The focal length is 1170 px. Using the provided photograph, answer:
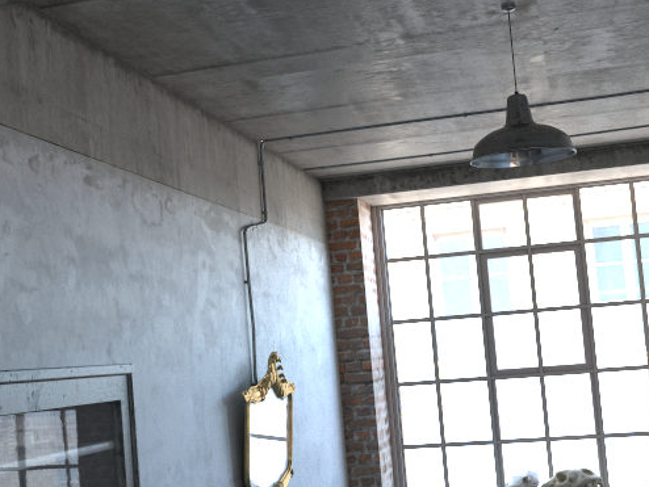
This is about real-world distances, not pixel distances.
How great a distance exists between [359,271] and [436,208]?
1186mm

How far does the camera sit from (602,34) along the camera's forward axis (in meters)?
6.46

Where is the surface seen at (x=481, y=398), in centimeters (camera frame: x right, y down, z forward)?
(148, 147, 1110)

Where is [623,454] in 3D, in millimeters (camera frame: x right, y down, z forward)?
(2729, 1938, 10798)

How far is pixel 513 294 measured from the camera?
11.1 meters

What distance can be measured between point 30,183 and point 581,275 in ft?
23.4

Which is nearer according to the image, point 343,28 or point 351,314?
point 343,28

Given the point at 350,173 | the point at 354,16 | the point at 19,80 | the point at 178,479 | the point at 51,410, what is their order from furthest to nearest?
the point at 350,173 → the point at 178,479 → the point at 354,16 → the point at 19,80 → the point at 51,410

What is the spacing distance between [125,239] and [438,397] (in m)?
5.91

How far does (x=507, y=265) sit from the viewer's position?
36.6 ft

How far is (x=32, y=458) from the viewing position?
341 centimetres

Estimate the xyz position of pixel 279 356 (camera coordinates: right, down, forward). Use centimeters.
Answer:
(-34, 83, 858)

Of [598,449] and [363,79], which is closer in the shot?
[363,79]

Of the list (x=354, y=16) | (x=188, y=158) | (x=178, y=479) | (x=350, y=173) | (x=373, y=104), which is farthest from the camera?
(x=350, y=173)

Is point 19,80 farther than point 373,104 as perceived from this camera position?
No

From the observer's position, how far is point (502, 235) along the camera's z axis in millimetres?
11186

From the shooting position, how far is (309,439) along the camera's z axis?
364 inches

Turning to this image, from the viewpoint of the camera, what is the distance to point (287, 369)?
8.76m

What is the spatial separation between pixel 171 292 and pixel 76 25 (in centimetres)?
167

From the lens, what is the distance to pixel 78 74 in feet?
17.9

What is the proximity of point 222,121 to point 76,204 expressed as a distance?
8.50 ft

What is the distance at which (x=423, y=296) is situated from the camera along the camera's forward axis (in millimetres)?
11301

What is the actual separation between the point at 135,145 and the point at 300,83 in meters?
1.25
